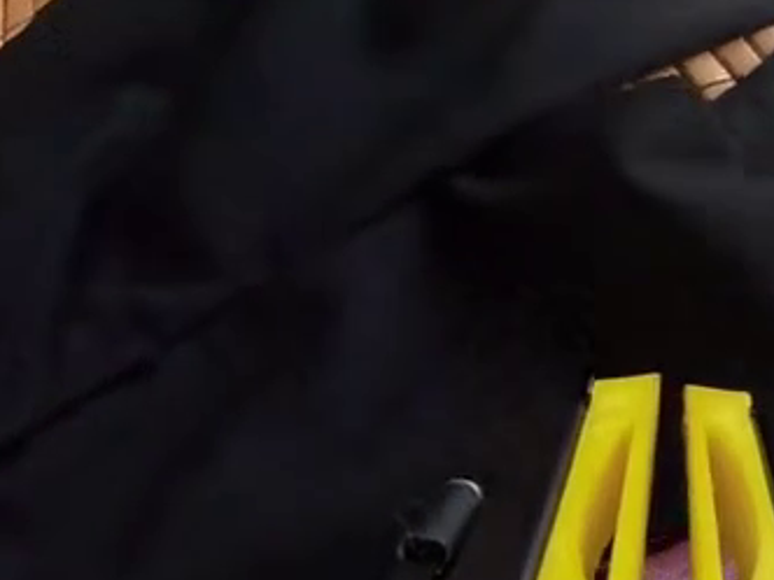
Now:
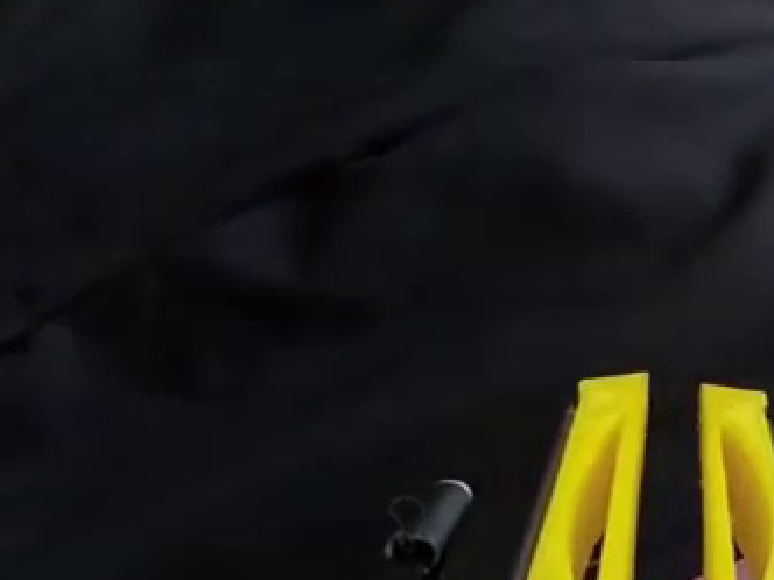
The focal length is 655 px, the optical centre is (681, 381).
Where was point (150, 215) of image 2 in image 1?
[208, 251]
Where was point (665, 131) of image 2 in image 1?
[671, 139]
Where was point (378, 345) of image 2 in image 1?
[435, 350]
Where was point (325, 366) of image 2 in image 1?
[388, 373]
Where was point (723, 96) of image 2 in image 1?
[719, 103]
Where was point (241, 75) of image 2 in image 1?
[279, 118]
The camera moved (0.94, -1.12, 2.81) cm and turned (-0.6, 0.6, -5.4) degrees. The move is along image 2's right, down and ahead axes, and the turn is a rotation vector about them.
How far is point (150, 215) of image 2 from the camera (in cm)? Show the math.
In image 1: (208, 251)
Lens distortion: too large to triangulate
Depth by eye ≈ 19.3 cm
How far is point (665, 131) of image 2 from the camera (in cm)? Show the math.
In image 1: (671, 139)
Lens distortion: too large to triangulate
Depth by eye ≈ 25.5 cm
